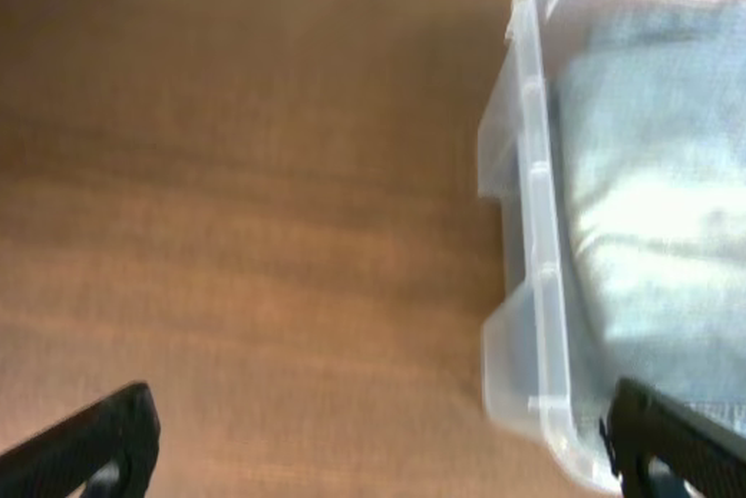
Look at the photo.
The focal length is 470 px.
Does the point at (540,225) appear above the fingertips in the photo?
Yes.
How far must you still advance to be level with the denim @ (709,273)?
0.143 meters.
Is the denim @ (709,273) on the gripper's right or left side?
Right.
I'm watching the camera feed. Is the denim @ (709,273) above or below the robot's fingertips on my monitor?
Above.
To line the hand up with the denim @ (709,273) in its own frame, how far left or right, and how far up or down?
Right 0.173 meters, then down 0.052 meters.
